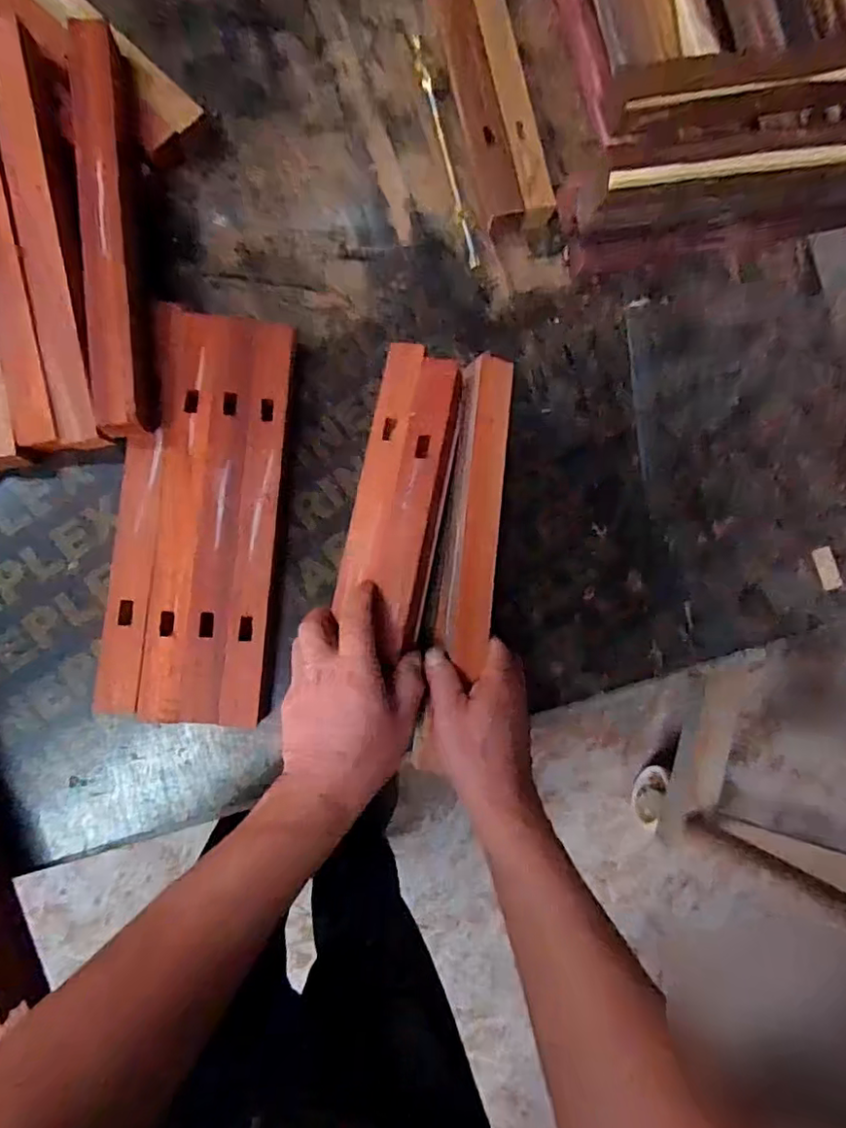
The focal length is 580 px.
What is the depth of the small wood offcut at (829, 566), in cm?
56.3
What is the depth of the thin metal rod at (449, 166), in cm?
54.6
